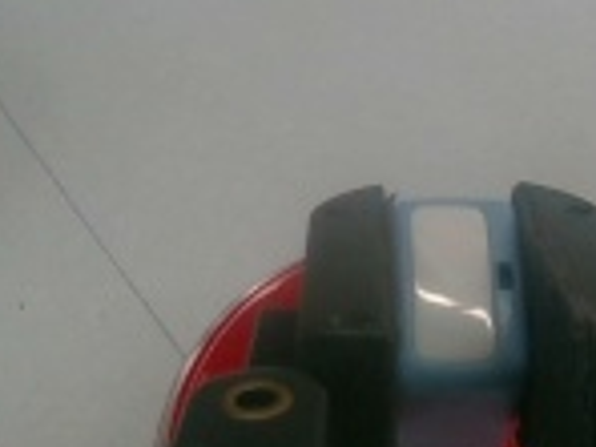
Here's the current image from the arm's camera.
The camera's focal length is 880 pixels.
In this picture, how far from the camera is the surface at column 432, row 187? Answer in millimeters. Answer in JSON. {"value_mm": 185}
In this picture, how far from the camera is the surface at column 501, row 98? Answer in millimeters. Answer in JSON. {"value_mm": 197}
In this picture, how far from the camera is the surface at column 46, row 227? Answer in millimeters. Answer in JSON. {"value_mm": 191}
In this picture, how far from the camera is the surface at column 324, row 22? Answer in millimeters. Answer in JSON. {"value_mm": 219}
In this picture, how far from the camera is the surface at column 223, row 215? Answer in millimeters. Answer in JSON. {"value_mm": 187}
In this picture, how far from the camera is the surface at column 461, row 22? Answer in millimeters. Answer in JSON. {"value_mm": 213}
